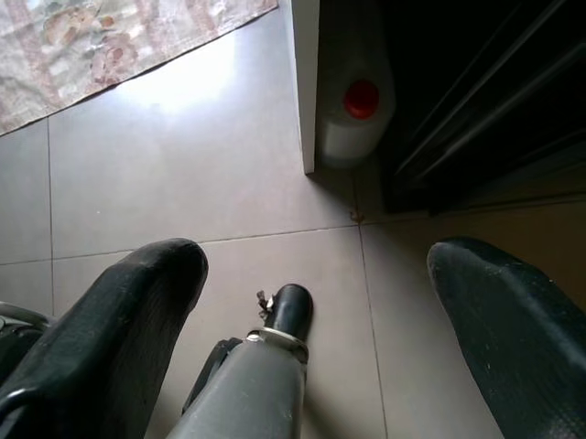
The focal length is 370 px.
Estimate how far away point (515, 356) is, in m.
0.069
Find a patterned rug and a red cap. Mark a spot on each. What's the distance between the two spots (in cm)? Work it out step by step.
Patterned rug: at (66, 49), depth ≈ 76.5 cm
Red cap: at (361, 98), depth ≈ 45.9 cm
Difference across the image ≈ 59.7 cm
Depth difference = 76.5 − 45.9 = 30.6 cm
Total distance = √(difference across the image² + depth difference²) = √(59.7² + 30.6²) = 67.1 cm
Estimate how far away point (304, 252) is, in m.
0.676
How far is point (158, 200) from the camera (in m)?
0.713
